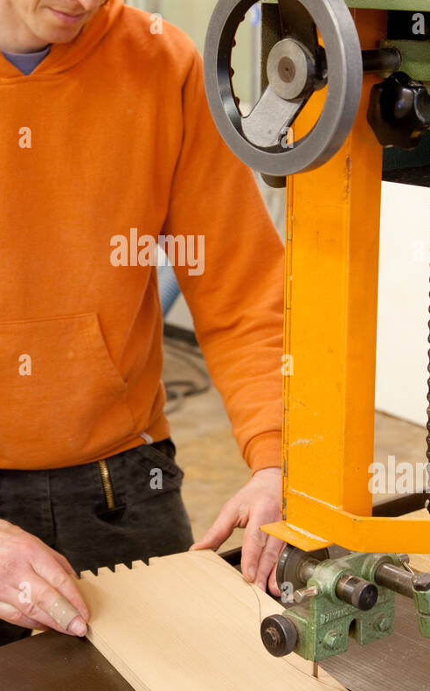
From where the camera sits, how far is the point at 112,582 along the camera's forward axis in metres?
1.39

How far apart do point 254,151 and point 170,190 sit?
2.52 feet

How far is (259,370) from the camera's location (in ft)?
5.33

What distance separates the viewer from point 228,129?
3.11ft

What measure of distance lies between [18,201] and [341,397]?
0.70 metres

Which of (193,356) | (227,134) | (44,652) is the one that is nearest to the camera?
(227,134)

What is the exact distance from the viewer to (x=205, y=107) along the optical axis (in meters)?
1.63

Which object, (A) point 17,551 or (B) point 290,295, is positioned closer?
(B) point 290,295

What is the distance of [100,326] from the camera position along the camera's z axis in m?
1.60

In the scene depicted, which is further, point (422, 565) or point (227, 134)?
point (422, 565)

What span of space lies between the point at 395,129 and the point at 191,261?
0.80 metres

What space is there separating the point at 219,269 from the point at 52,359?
0.28m

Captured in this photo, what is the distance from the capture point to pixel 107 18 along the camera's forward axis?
162 cm

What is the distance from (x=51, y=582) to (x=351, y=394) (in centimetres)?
47

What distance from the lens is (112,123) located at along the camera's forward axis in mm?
1592

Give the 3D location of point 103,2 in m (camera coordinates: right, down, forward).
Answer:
(-0.15, -0.45, 1.55)

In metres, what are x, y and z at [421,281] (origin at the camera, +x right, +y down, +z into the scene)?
(0.69, -0.22, 4.03)

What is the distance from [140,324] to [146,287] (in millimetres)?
54

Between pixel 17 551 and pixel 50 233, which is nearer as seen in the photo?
pixel 17 551

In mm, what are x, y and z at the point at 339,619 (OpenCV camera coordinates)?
(108, 239, 1057)

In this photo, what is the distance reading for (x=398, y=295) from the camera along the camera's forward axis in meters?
4.16

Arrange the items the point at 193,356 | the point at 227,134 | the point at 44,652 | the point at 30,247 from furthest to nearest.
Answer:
the point at 193,356
the point at 30,247
the point at 44,652
the point at 227,134

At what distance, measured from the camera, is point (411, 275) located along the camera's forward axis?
161 inches
